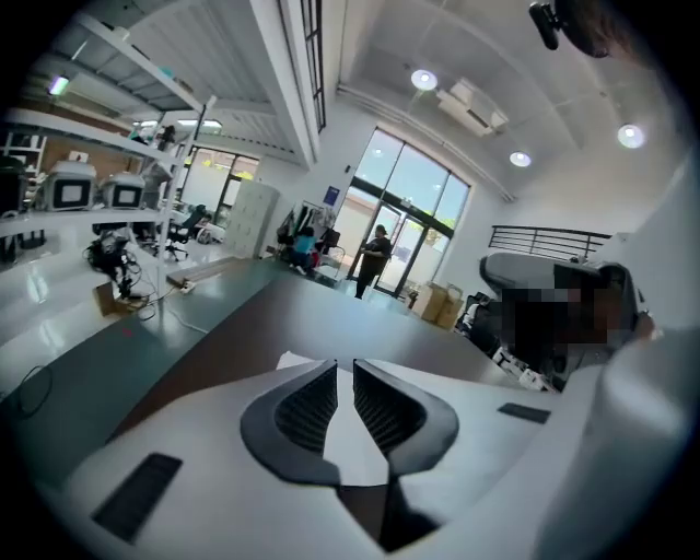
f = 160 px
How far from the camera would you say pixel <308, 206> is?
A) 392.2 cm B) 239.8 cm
A)
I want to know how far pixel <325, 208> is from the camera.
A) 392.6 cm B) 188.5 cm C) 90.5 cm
A)
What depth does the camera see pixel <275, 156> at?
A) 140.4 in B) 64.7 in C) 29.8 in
A)
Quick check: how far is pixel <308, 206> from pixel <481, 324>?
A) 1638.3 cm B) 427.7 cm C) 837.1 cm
B)
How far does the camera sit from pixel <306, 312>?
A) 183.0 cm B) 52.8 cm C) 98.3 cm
B)
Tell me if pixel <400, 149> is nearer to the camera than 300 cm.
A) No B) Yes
A)
